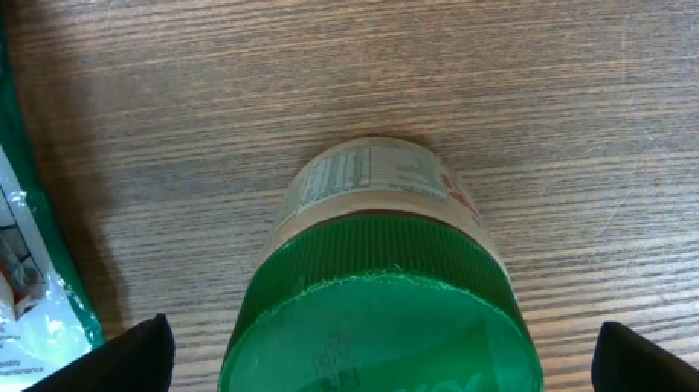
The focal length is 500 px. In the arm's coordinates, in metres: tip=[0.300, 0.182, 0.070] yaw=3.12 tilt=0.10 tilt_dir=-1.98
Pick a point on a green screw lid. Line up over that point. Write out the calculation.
Green screw lid: at (376, 334)
Spot straight below the gripper: (381, 345)
Offset right in the image: about -0.001 m
Offset up in the image: about 0.004 m
Image right, in the arm's axes = (cos(yaw), sin(yaw)) = (cos(3.12), sin(3.12)) = (-1.000, 0.022)
Image up, in the arm's axes = (-sin(yaw), cos(yaw)) = (-0.022, -1.000)
Move = offset right * image right + offset up * image up = -0.001 * (-1.000, 0.022) + 0.004 * (-0.022, -1.000) = (0.001, -0.004) m
Goal = tip + move = (0.300, 0.182) + (0.001, -0.004) = (0.301, 0.178) m
Length of the move = sqrt(0.001^2 + (-0.004)^2) = 0.004 m
Lined up before the move (within 0.02 m)? 0.004 < 0.02, so yes
